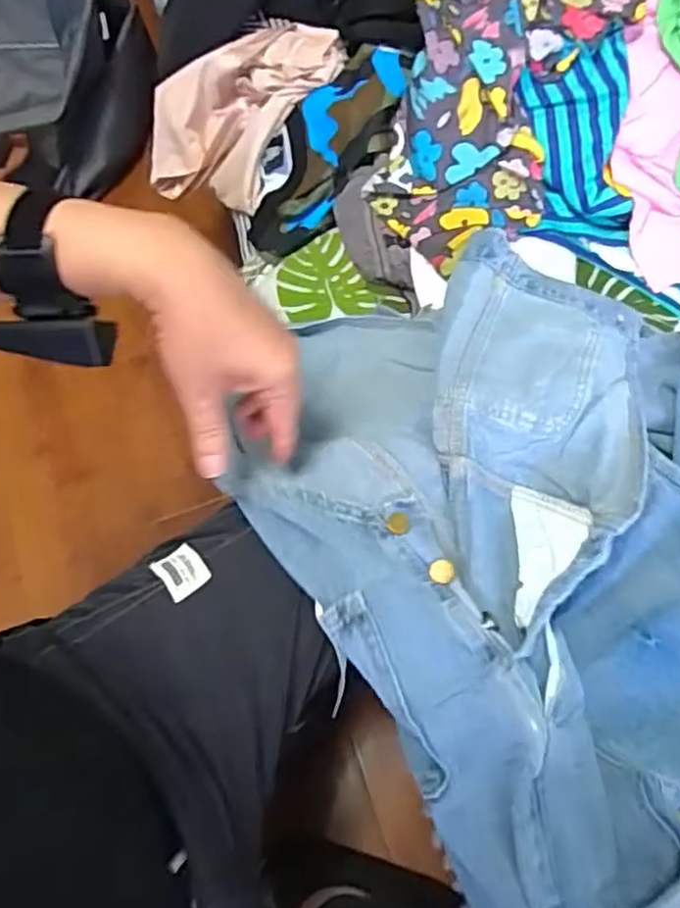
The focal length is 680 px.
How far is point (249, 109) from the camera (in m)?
0.737
